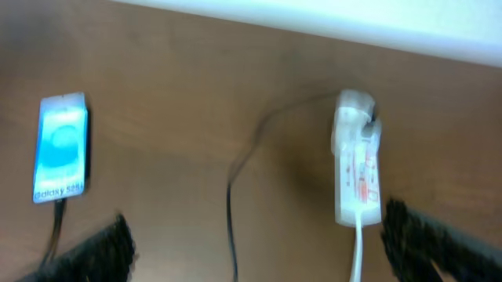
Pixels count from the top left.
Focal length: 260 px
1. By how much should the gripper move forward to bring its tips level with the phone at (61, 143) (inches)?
11.1
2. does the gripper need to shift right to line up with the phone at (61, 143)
no
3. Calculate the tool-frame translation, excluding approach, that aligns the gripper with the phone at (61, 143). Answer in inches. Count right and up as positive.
(-11.6, -3.9)
